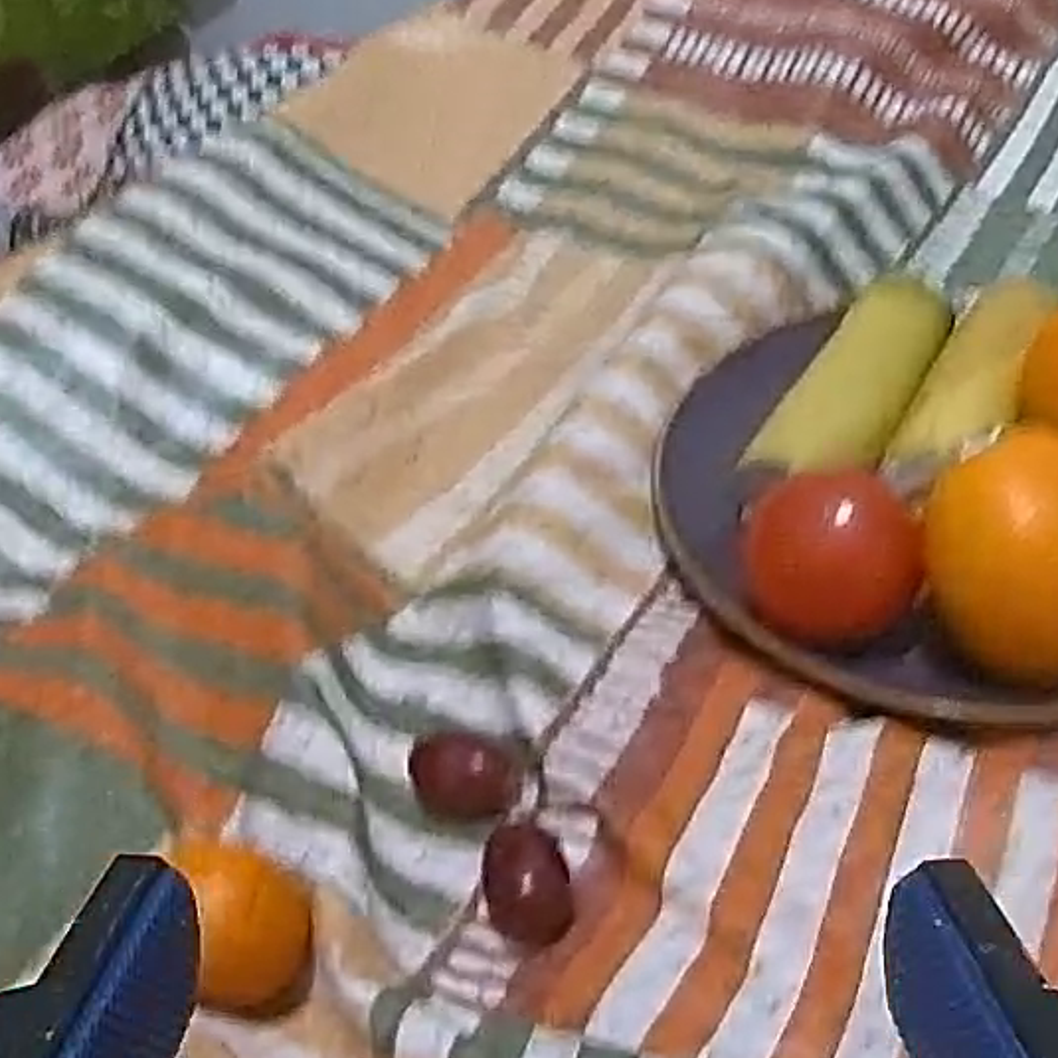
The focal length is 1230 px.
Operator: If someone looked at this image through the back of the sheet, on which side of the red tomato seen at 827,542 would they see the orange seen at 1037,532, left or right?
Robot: left
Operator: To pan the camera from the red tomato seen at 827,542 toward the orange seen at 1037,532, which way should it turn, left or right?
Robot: right
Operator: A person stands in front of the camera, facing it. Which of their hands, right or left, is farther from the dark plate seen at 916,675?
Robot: right
